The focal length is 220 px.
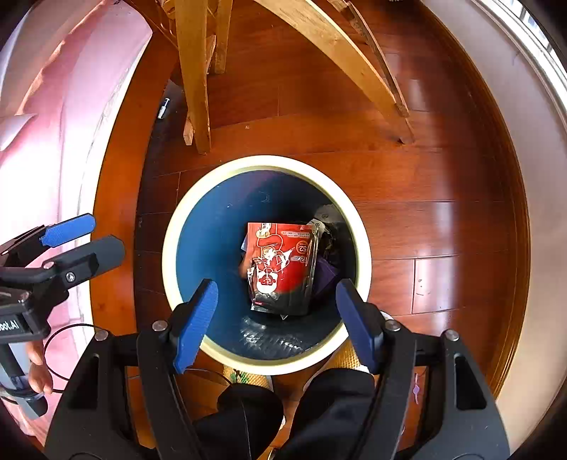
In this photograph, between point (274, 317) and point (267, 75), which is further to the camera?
point (267, 75)

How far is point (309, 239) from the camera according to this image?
0.355 metres

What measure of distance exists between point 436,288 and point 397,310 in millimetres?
107

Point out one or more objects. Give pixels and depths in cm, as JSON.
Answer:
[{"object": "glossy reddish wooden floor", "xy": [425, 219], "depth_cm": 42.0}, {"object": "red foil snack packet", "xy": [281, 266], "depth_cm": 36.7}]

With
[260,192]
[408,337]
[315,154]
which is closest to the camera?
[408,337]

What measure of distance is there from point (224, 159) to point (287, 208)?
0.941 ft

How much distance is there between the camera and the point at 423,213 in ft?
1.386

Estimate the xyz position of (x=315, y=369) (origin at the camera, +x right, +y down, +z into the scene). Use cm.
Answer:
(9.5, 37.1, 45.3)

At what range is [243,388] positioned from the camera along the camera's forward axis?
0.386 m

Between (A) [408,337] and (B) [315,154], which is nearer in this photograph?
(A) [408,337]

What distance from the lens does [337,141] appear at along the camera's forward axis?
0.491 meters

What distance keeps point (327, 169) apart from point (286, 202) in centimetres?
19.5

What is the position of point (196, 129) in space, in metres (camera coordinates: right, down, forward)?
(-0.170, -0.196, 0.408)

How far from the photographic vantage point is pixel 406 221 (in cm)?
43.4

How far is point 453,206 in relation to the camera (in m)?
0.397

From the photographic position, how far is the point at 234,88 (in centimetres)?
59.4

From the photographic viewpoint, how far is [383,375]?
0.051m

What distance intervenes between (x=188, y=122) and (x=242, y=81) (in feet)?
1.097
